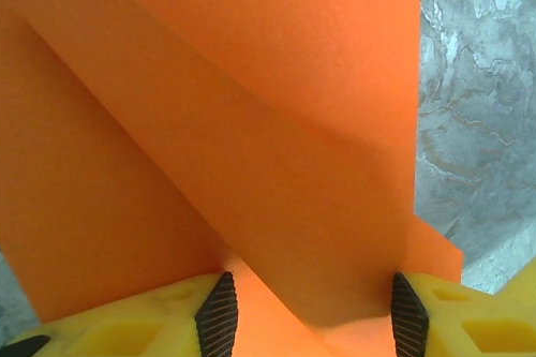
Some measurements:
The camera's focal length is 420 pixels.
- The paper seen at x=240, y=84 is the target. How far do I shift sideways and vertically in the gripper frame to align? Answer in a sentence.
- It's 0.014 meters to the left and 0.047 meters up in the gripper's frame.
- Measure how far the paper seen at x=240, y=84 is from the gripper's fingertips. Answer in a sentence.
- I'd put it at 0.049 meters.
